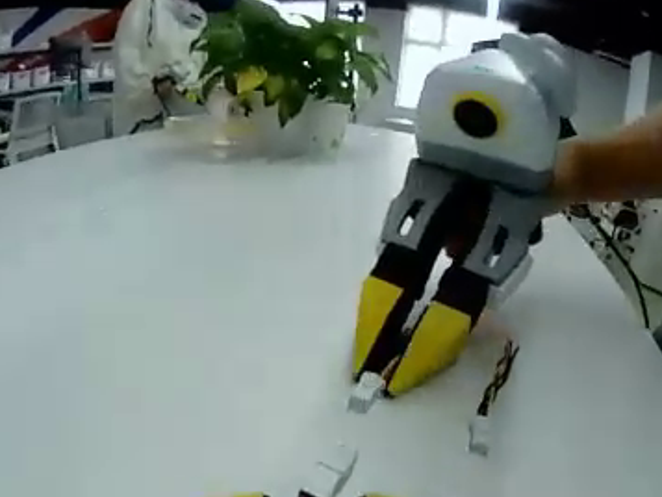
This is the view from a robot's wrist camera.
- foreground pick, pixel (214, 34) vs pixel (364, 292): pixel (364, 292)
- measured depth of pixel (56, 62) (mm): 2911
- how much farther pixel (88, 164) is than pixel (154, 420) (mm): 511
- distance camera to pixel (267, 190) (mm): 494
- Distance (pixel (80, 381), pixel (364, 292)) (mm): 147
